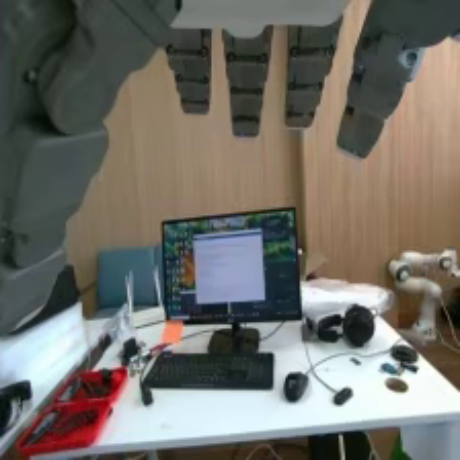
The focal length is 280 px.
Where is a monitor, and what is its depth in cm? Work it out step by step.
Pixel: (231, 270)
Edge pixels: (164, 285), (296, 277)
Span in pixels = sqrt((296 - 164)^2 + (285 - 277)^2) = 132 px
Physical span ≈ 52.5 cm
Depth = focal length * physical span / span in pixels = 280 * 52.5 / 132 = 111.4 cm
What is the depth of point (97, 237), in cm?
272.3
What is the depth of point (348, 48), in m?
2.499
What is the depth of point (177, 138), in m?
2.666
